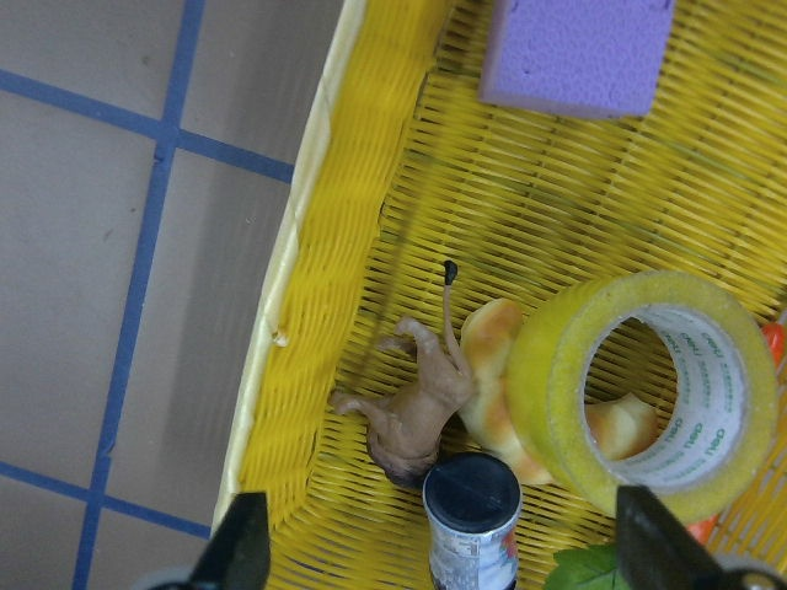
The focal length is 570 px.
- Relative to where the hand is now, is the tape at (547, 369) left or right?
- right
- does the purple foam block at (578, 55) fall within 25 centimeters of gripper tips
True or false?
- true
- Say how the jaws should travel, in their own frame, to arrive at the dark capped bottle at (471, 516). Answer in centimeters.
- You'd move 2.3 centimeters right, 5.9 centimeters down and 10.4 centimeters forward.
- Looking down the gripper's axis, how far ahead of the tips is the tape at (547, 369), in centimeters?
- About 9.0 centimeters, forward only.
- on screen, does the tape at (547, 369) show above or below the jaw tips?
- The tape at (547, 369) appears above the jaw tips in the picture.
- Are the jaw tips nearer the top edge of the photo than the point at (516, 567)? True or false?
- True.
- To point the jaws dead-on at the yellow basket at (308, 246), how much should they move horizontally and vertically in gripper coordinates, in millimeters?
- The alignment correction needed for the yellow basket at (308, 246) in the gripper's own frame is 50 millimeters left and 69 millimeters up.
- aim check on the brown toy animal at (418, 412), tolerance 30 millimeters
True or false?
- true
